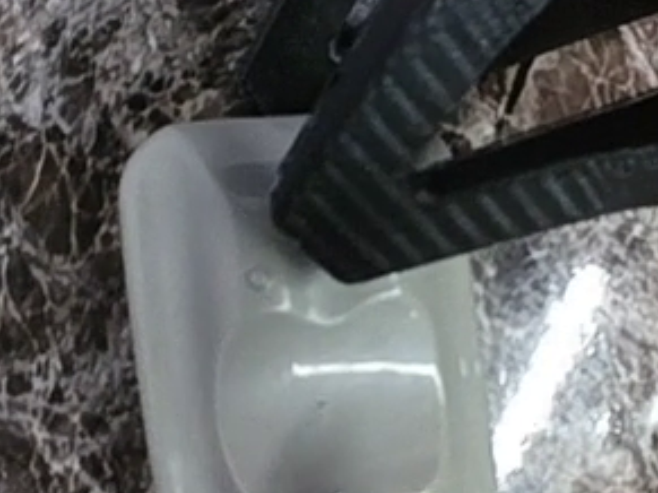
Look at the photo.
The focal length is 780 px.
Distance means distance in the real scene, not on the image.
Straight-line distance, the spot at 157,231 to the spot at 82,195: 22 mm.
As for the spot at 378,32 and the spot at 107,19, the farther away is the spot at 107,19.
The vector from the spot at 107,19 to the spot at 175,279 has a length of 48 mm.
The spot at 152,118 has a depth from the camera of 118 mm.
